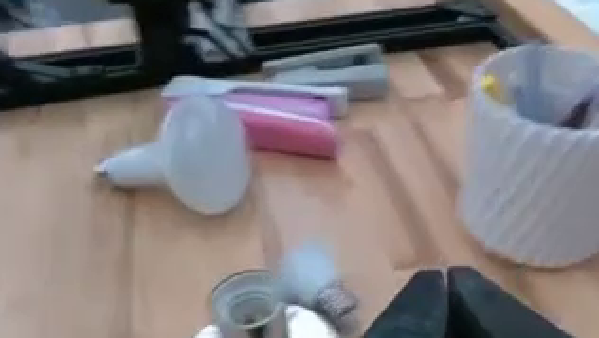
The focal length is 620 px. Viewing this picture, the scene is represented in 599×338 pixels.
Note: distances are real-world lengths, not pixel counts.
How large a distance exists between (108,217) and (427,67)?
0.357 metres

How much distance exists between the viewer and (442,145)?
0.549 meters

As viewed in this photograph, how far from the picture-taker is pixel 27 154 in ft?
1.896

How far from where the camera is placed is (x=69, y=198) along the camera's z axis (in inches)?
20.72

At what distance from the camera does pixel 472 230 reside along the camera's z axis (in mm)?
438

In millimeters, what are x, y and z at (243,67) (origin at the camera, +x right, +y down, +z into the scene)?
(-55, -105, 664)

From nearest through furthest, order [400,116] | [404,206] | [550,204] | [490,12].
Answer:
1. [550,204]
2. [404,206]
3. [400,116]
4. [490,12]

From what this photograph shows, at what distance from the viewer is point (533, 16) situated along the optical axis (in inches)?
29.70

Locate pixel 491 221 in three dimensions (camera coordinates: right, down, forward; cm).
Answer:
(13.4, 3.6, 41.3)

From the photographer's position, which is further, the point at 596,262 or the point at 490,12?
the point at 490,12

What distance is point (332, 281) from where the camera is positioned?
0.411m

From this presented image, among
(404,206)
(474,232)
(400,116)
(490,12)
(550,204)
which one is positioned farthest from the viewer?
(490,12)

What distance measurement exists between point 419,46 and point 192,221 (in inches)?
13.57

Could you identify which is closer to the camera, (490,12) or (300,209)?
(300,209)

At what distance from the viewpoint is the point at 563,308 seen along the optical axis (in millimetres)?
393

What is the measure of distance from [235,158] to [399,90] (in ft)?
0.693

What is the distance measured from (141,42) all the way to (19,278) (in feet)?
0.891

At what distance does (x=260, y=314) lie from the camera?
1.079 feet

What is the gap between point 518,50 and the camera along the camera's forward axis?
42.4 cm

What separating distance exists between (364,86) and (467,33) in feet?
0.558

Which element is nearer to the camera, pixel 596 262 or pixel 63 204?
pixel 596 262

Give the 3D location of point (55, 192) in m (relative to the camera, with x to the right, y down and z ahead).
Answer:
(-0.194, 0.020, 0.534)

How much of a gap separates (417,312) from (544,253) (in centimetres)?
36.3
